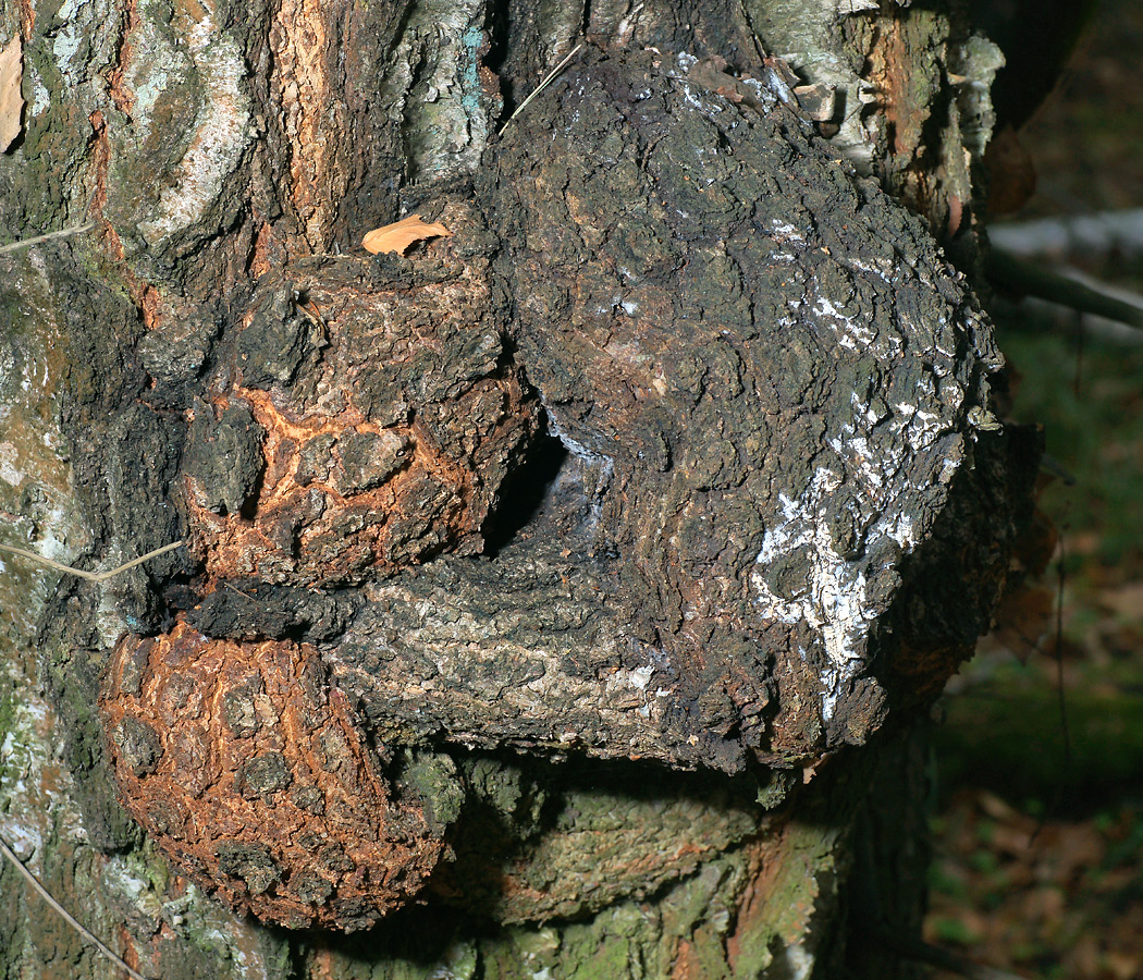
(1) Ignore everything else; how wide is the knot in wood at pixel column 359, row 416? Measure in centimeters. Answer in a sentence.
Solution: The width of the knot in wood at pixel column 359, row 416 is 11.8 centimetres.
